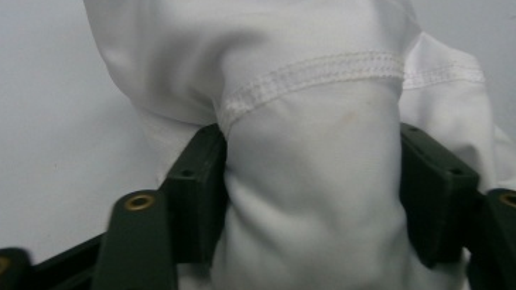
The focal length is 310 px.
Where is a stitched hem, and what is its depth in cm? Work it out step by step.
Position in the image: (361, 65)
Edge pixels: (221, 110), (396, 56)
Size in the image = √((396 - 221)² + (110 - 56)²) = 183 px
Real size ≈ 4.0 cm
Distance from the camera = focal length · real size / size in the image = 310 · 4.0 / 183 = 6.8 cm
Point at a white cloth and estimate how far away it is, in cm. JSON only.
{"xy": [276, 47], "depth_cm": 6.3}
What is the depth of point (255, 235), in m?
0.065
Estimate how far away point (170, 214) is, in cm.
6.8
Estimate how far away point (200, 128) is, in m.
0.091
